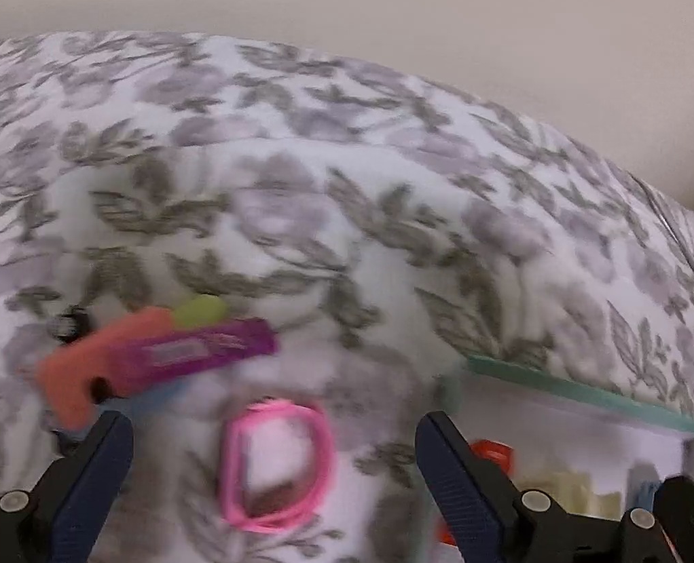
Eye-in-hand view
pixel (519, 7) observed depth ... 282 mm
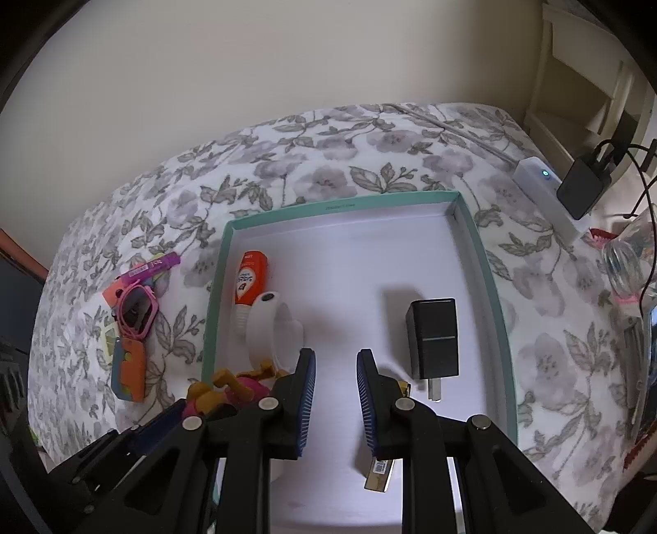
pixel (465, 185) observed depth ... 245 mm
